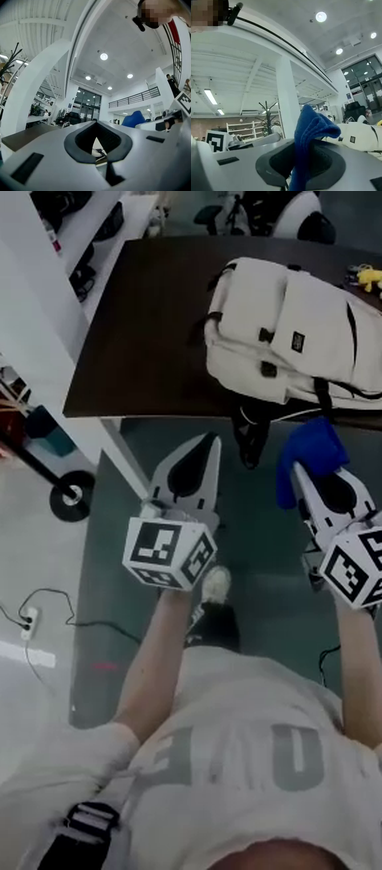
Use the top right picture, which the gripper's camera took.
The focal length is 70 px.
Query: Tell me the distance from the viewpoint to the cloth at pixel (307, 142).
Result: Approximately 7.4 cm.
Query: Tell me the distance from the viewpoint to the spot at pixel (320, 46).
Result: Approximately 421.6 cm.
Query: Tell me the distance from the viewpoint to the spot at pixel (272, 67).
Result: Approximately 204.9 cm.
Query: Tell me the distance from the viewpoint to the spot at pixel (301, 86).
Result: Approximately 292.6 cm.
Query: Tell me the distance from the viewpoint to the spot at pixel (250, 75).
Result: Approximately 196.7 cm.
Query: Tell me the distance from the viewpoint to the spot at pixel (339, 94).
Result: Approximately 448.3 cm.
